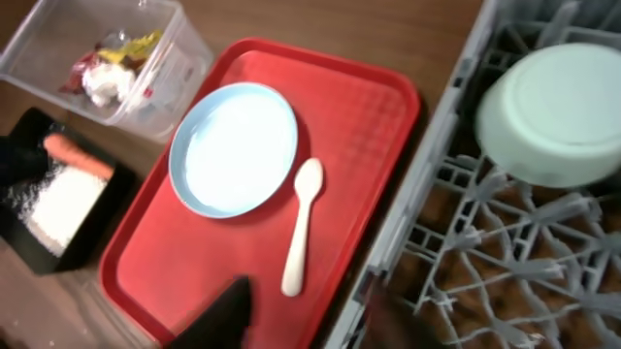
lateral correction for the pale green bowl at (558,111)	right
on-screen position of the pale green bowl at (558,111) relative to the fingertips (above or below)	above
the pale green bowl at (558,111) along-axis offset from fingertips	16.2 cm
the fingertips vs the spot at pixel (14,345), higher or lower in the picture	higher
